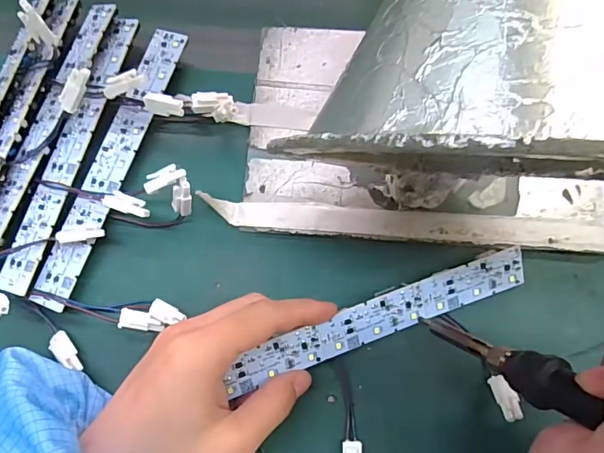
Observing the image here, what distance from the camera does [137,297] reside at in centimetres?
28.0

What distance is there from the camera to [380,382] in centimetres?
27.4

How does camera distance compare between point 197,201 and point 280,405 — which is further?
point 197,201

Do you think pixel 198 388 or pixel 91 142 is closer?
pixel 198 388

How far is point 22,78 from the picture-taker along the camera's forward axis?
0.979 ft

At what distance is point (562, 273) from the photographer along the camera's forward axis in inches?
11.75

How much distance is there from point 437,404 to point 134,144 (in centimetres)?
24.0

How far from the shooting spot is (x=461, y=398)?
27.3 cm

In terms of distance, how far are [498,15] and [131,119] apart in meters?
0.223

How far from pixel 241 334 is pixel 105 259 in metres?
0.115

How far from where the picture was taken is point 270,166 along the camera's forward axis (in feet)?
0.999

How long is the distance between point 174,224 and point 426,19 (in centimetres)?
18.7

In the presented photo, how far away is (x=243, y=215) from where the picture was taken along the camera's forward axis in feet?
0.964

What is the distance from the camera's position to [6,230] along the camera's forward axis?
0.271 metres

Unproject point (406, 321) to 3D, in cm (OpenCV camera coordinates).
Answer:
(5.8, 5.5, 27.3)

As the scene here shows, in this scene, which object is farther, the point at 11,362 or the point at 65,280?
the point at 65,280

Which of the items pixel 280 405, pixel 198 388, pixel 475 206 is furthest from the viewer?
pixel 475 206

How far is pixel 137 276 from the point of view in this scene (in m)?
0.282

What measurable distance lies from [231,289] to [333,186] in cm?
9.1

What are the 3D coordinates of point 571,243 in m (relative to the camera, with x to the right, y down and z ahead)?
(0.158, 0.012, 0.296)

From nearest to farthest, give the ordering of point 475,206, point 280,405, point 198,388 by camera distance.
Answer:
point 198,388 → point 280,405 → point 475,206

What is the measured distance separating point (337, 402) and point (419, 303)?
0.074 metres

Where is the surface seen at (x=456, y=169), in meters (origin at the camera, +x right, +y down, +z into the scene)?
(0.085, -0.031, 0.280)
